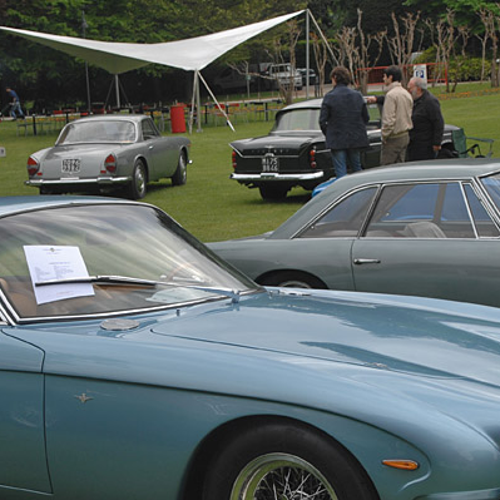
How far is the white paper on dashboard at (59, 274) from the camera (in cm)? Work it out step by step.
Edges: (29, 275), (86, 265)
True size ≈ 23.9 cm
Apparent size = √((86 - 29)² + (275 - 265)²) = 58 px
Focal length ≈ 1170 px
Distance from the camera = focal length · true size / apparent size = 1170 · 23.9 / 58 = 482.1 cm
